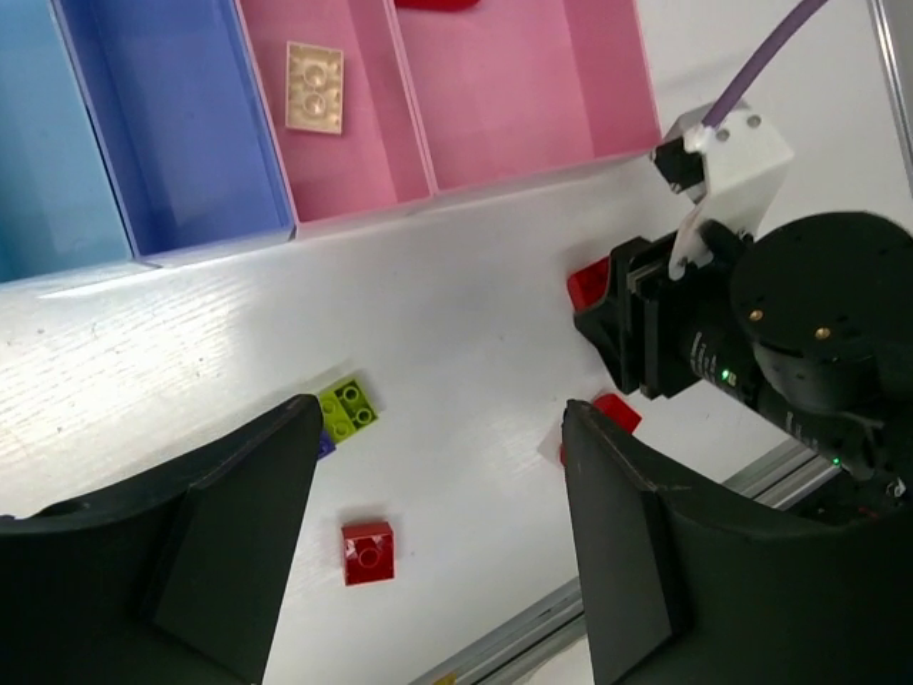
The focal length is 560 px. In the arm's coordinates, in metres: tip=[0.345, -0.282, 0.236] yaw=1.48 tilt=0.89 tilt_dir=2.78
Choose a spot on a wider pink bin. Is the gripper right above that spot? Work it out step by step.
Wider pink bin: pixel (502, 89)
Where the gripper would land: (336, 361)
Gap right in the image: about 0.108 m
Gap up in the image: about 0.184 m
Image right, in the arm's axes = (cos(yaw), sin(yaw)) = (cos(1.48), sin(1.48)) = (0.091, 0.996)
Image up, in the arm's axes = (-sin(yaw), cos(yaw)) = (-0.996, 0.091)
Move = gap right * image right + gap up * image up = 0.108 * (0.091, 0.996) + 0.184 * (-0.996, 0.091) = (-0.173, 0.124) m
Goal = tip + move = (0.345, -0.282) + (-0.173, 0.124) = (0.172, -0.158) m
Length of the move = sqrt((-0.173)^2 + 0.124^2) = 0.213 m
Lined up (within 0.02 m)? 0.213 >= 0.02, so no
